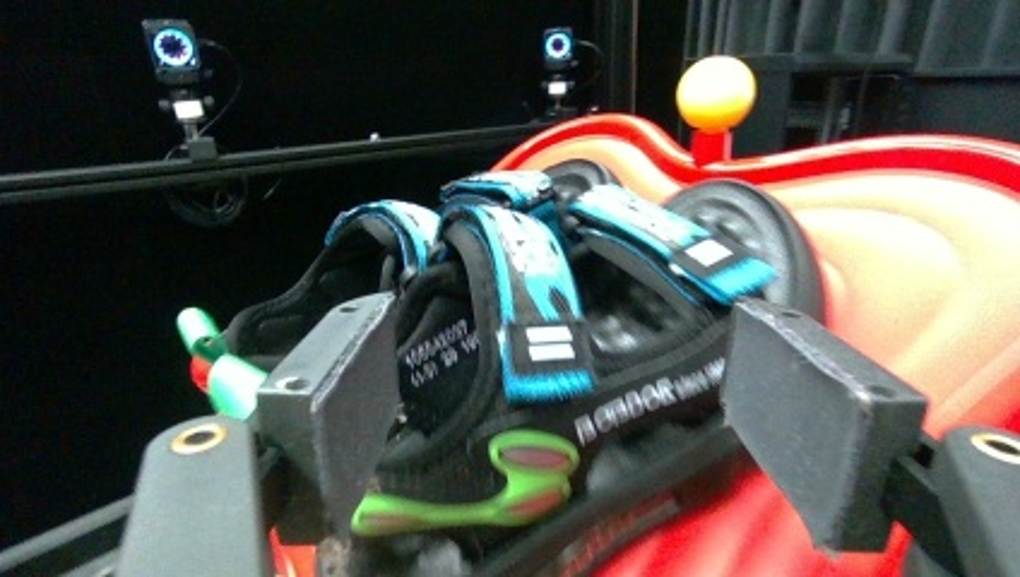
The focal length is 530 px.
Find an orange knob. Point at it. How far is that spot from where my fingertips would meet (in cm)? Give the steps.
Where the fingertips would meet: at (550, 318), depth ≈ 11.2 cm
Orange knob: at (715, 92), depth ≈ 23.2 cm
Forward = object depth - fingertip depth = 23.2 - 11.2 = 12.0 cm
Right of the fingertips ≈ 8.3 cm
Down from the fingertips ≈ -9.4 cm
Distance = sqrt(forward^2 + right^2 + down^2) = sqrt(12.0^2 + 8.3^2 + (-9.4)^2) = 17.4 cm
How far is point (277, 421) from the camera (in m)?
0.07
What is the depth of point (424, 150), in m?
1.18
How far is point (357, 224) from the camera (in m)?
0.19
